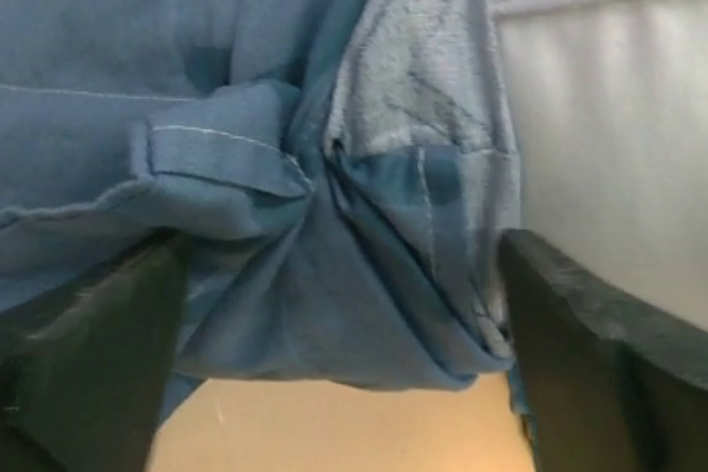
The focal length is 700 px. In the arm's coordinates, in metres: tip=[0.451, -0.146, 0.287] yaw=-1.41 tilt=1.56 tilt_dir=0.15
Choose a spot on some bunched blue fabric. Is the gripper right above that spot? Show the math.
Bunched blue fabric: at (312, 244)
Where the gripper would land: (343, 240)
Error right in the picture ≈ -0.008 m
Error up in the picture ≈ -0.005 m
Picture right, in the arm's axes = (cos(yaw), sin(yaw)) = (cos(-1.41), sin(-1.41)) = (0.160, -0.987)
Picture up, in the arm's axes = (-sin(yaw), cos(yaw)) = (0.987, 0.160)
Move = error right * picture right + error up * picture up = -0.008 * (0.160, -0.987) + (-0.005) * (0.987, 0.160) = (-0.006, 0.007) m
Goal = tip + move = (0.451, -0.146) + (-0.006, 0.007) = (0.445, -0.139) m
Distance to move = sqrt((-0.006)^2 + 0.007^2) = 0.009 m
Lined up (within 0.02 m)? 0.009 < 0.02, so yes
